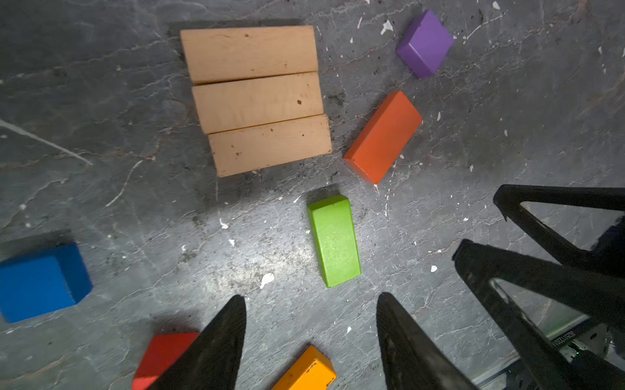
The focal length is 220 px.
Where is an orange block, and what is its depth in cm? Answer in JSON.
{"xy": [387, 133], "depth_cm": 16.0}
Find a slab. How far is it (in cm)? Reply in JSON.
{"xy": [237, 104], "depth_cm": 12.9}
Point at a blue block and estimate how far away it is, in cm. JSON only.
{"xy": [55, 291], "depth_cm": 11.7}
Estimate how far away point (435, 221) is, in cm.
20.5
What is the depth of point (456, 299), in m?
0.230
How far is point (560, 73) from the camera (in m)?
0.224
